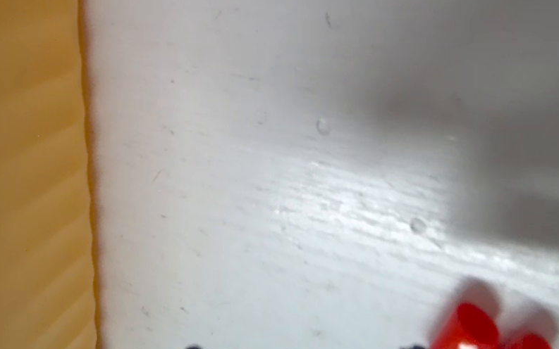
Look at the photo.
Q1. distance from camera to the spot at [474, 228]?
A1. 11.2 cm

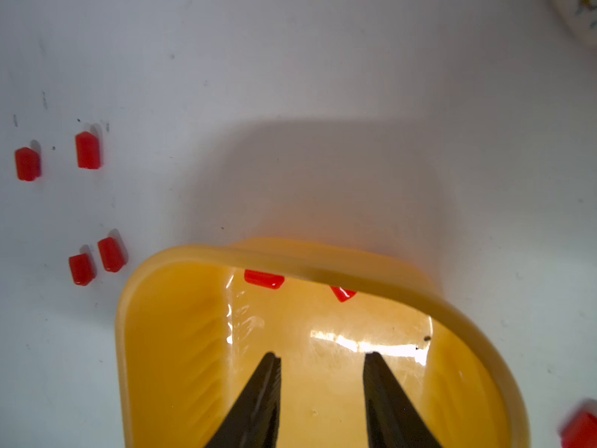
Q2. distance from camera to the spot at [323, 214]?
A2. 14.9 cm

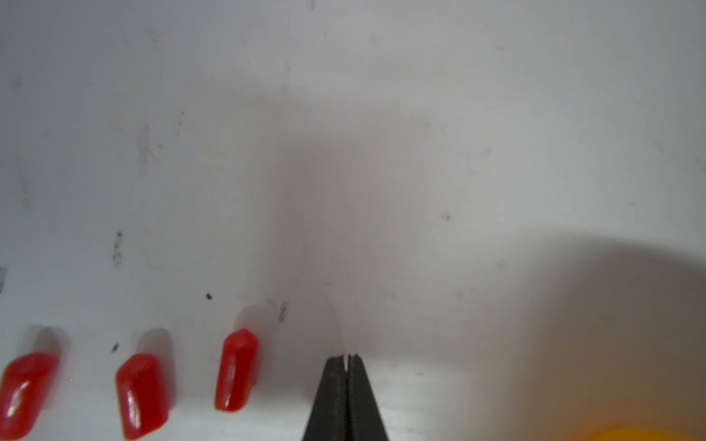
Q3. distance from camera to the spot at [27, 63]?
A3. 9.2 cm

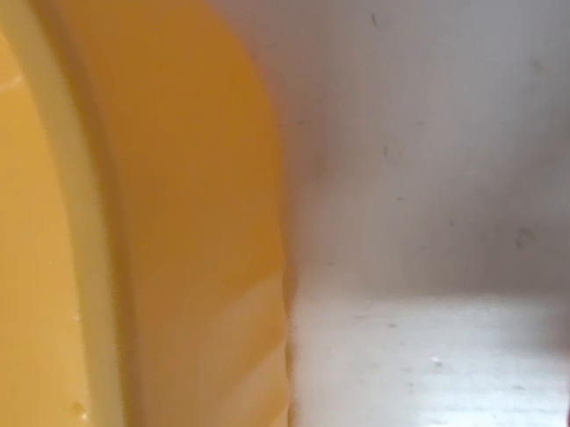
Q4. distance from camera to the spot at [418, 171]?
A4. 12.1 cm

